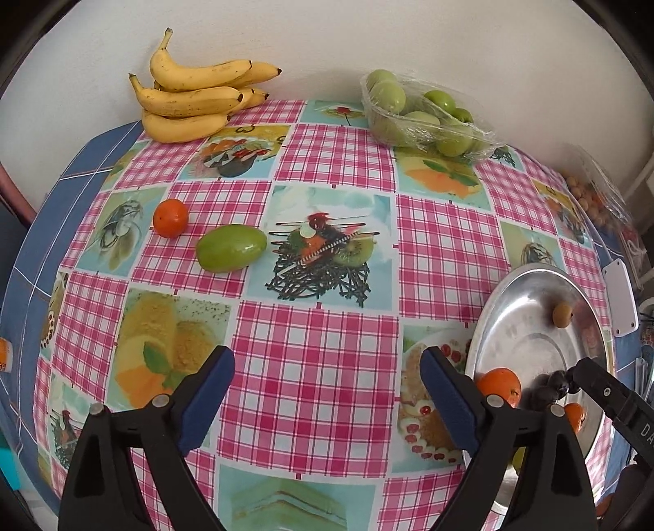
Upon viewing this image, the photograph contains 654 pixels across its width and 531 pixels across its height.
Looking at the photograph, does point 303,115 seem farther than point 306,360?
Yes

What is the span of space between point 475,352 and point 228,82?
0.41m

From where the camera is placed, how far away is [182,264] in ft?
0.66

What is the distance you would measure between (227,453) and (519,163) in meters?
0.53

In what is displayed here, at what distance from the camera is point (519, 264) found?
211mm

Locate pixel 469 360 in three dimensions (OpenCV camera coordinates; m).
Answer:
(0.095, 0.053, 0.141)

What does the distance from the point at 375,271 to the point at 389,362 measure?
7.4 centimetres

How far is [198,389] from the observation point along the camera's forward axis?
0.08m

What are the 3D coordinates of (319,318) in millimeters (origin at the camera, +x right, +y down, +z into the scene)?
(-5, 28, 185)

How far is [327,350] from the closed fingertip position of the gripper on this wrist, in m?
0.05

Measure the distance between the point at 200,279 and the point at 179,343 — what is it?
5.7 centimetres

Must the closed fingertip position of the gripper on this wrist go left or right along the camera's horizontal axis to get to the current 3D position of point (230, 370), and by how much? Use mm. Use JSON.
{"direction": "left", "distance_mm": 44}

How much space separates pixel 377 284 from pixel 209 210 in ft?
0.57

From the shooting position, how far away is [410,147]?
258mm

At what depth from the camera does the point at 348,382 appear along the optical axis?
167 mm

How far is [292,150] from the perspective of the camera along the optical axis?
0.26 metres

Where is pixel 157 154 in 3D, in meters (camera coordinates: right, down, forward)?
(-0.248, -0.187, 0.273)

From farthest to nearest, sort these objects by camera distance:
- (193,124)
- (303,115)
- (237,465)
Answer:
(303,115) > (193,124) > (237,465)

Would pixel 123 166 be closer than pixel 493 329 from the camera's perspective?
No

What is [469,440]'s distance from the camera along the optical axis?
0.06 metres

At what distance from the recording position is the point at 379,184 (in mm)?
239

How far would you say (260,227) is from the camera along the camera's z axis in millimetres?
217

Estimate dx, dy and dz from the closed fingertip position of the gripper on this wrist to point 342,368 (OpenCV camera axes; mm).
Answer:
(12, 27, 41)

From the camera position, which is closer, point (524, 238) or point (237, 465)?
point (237, 465)

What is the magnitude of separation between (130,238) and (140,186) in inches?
3.30

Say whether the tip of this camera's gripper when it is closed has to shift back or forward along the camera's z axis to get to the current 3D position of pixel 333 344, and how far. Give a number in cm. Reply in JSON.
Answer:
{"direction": "forward", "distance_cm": 4.8}

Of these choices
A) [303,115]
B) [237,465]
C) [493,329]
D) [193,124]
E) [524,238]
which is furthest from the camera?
[303,115]
